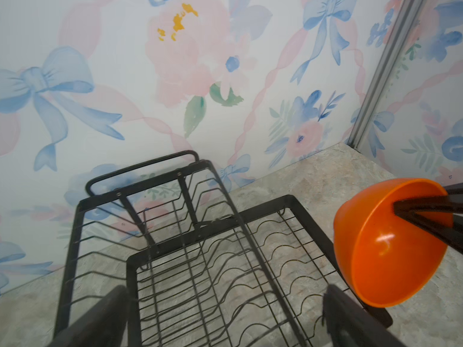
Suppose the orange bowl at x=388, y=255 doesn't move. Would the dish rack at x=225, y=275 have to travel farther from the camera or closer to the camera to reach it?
closer
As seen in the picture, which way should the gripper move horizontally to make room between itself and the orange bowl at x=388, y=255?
left
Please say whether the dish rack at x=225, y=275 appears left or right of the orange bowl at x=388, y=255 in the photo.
left
